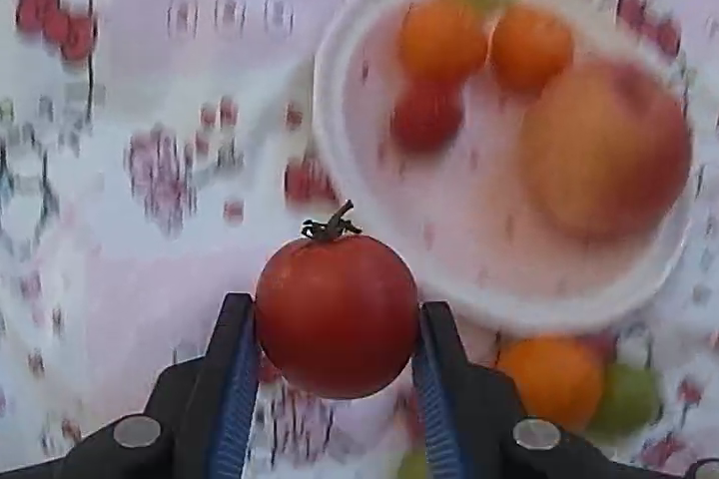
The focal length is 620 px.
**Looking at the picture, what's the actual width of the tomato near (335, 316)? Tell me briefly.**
About 32 mm.

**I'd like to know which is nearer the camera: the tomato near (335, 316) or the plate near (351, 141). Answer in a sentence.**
It looks like the tomato is nearer.

